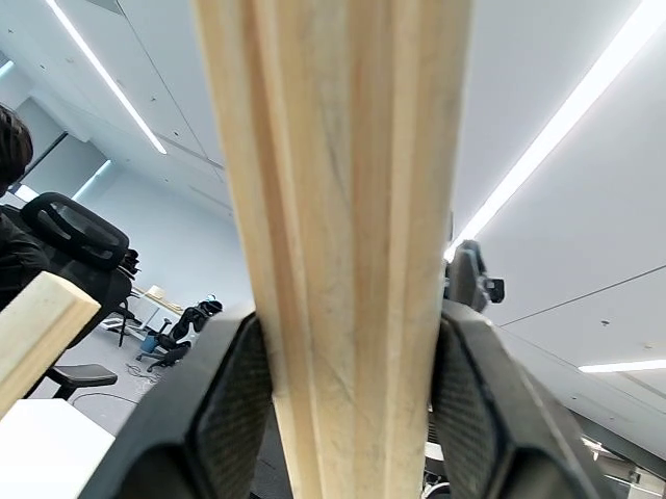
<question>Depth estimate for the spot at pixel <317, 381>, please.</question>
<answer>7.9 centimetres</answer>
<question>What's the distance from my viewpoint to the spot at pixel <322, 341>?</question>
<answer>7.4 centimetres</answer>
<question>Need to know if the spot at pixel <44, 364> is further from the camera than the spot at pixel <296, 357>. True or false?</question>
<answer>true</answer>
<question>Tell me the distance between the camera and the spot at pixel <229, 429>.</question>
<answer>6.2 centimetres</answer>
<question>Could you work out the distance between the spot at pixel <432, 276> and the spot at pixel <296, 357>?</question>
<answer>3.8 centimetres</answer>
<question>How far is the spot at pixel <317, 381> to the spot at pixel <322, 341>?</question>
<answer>1.3 centimetres</answer>
